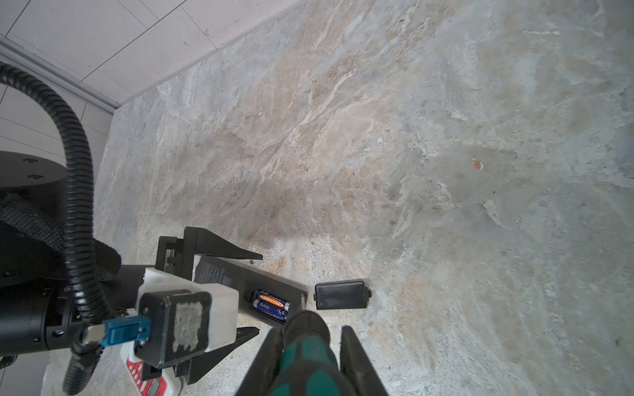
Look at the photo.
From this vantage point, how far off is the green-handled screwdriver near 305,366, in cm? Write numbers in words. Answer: six centimetres
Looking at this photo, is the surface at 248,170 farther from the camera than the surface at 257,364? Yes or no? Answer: yes
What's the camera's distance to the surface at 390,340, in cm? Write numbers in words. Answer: twenty centimetres
